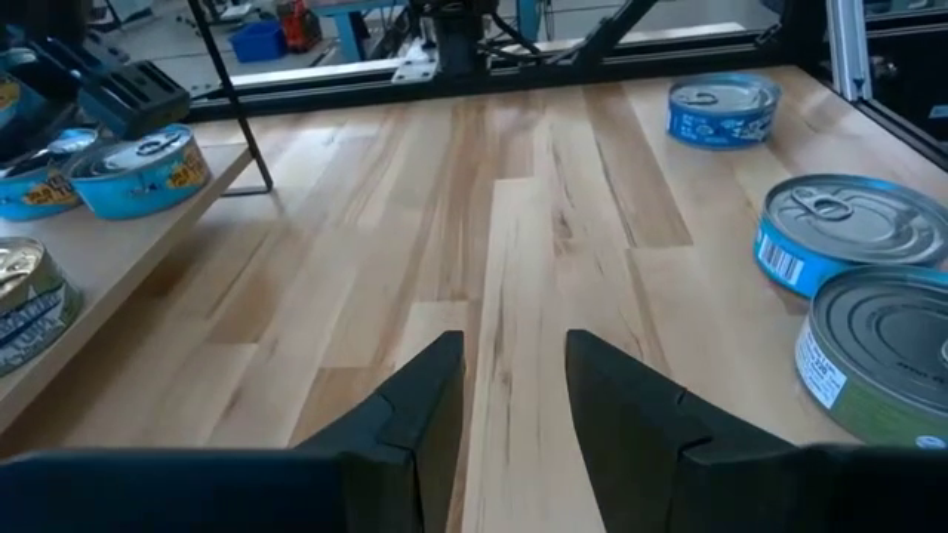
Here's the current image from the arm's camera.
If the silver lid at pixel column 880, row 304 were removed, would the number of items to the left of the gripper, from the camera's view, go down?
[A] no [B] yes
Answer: A
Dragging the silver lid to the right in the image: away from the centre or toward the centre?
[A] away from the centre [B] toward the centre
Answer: A
